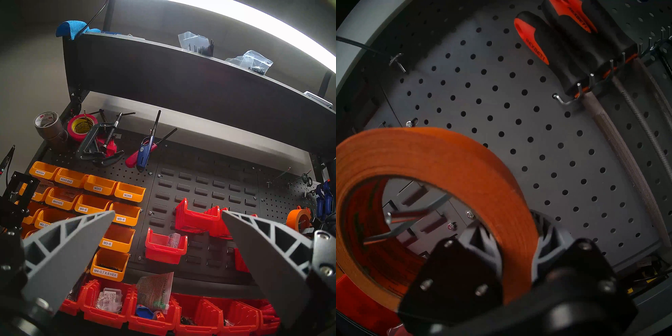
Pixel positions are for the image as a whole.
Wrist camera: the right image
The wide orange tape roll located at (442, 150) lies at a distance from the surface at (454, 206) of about 19 cm.
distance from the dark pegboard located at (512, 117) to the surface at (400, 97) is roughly 17 cm
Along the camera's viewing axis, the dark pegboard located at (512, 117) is 19 cm out.
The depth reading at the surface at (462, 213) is 23 cm.
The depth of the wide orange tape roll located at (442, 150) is 6 cm.
